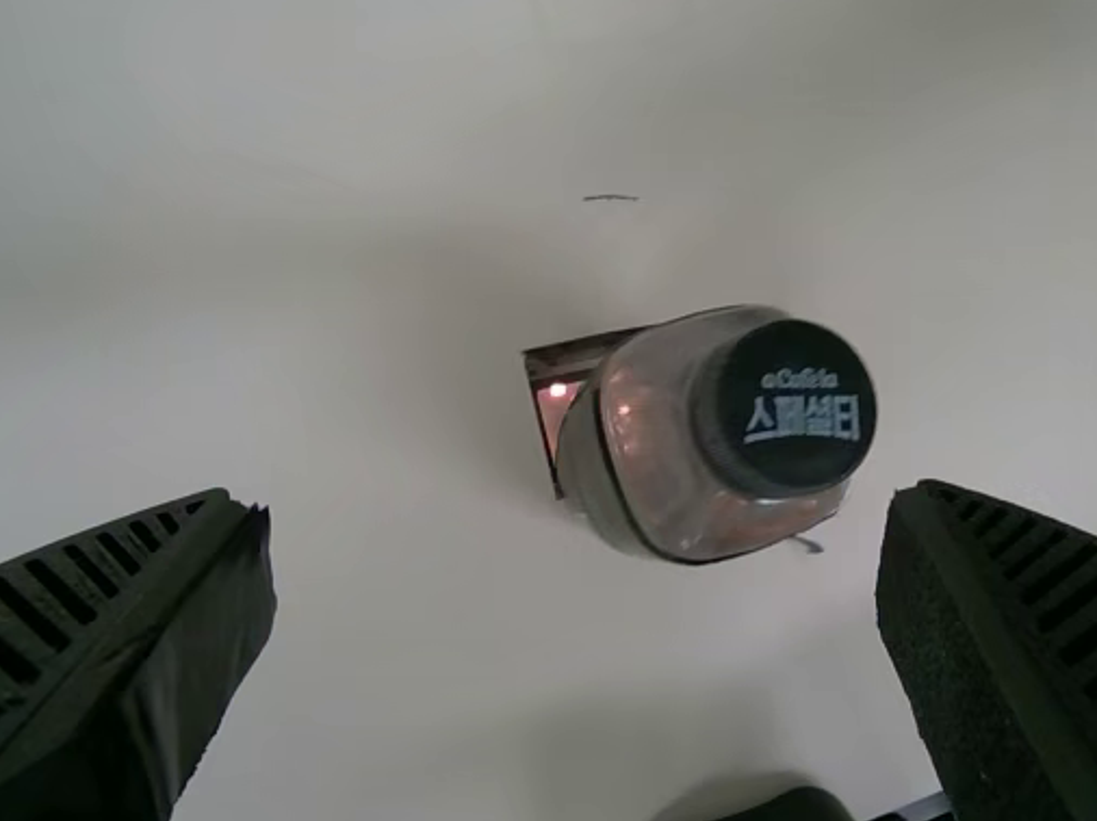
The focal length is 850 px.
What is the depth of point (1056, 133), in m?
0.407
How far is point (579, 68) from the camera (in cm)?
35.5
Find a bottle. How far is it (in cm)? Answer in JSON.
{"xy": [716, 436], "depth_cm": 18.2}
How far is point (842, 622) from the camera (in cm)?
35.5
